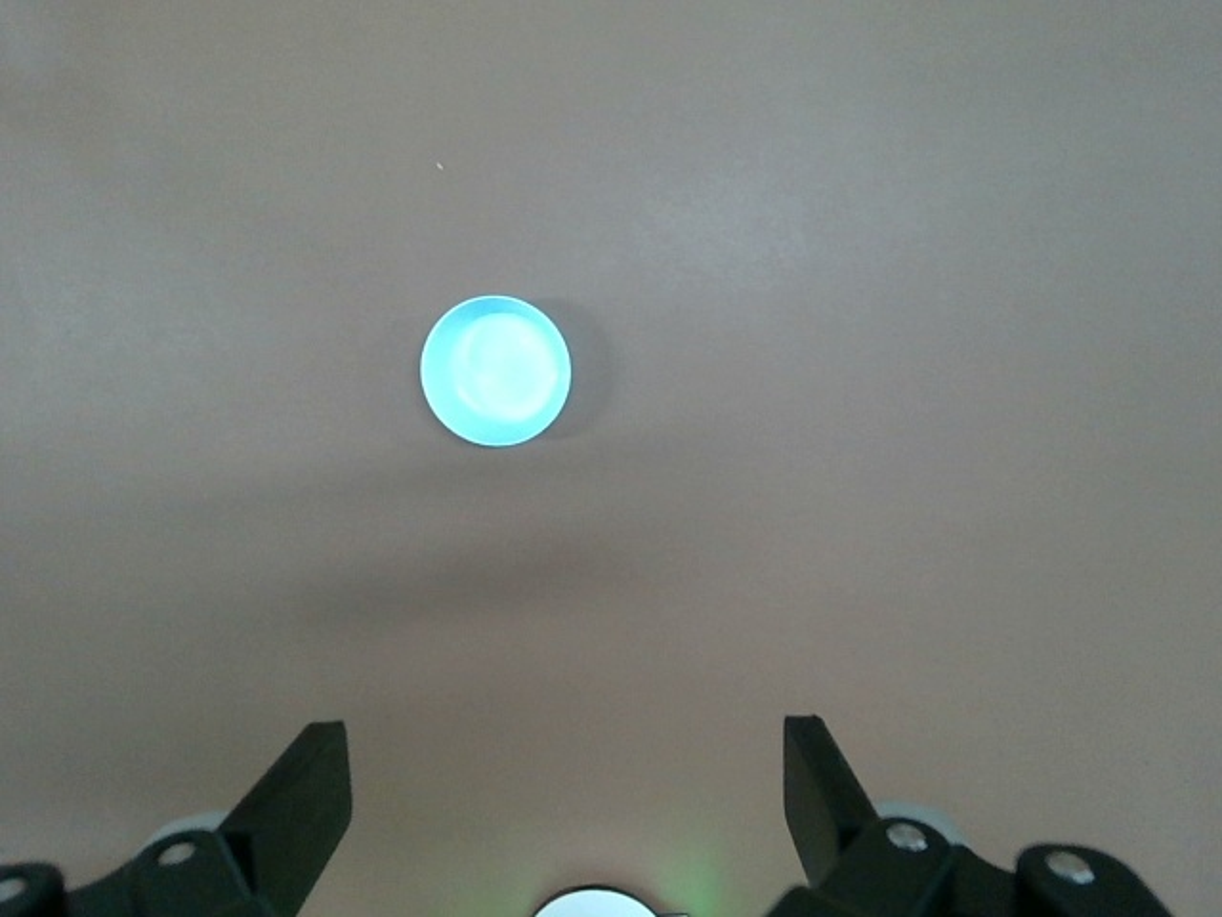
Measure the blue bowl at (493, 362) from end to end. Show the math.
True size ≈ 12.3 cm
Opposite edges: (495, 297), (495, 446)
Size in pixels = 446 - 297 = 149 px
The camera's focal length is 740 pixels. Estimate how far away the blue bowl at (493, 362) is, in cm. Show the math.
Depth = focal length · true size / size in pixels = 740 · 12.3 / 149 = 61.1 cm
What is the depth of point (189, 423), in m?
0.646
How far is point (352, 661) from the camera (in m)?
0.680
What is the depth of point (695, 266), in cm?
61.5
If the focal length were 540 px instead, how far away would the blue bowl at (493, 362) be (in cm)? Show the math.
Depth = focal length · true size / size in pixels = 540 · 12.3 / 149 = 44.6 cm
